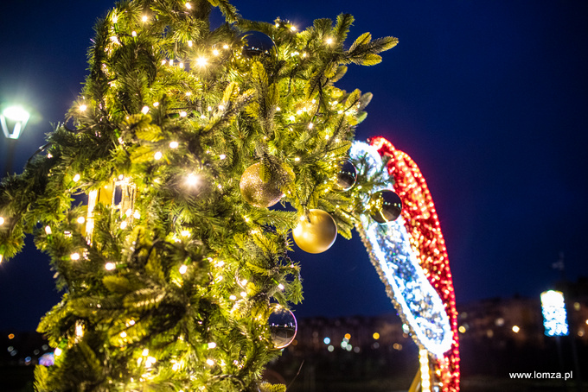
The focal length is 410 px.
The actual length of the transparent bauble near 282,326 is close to 96 mm.
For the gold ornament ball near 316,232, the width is 105 mm.
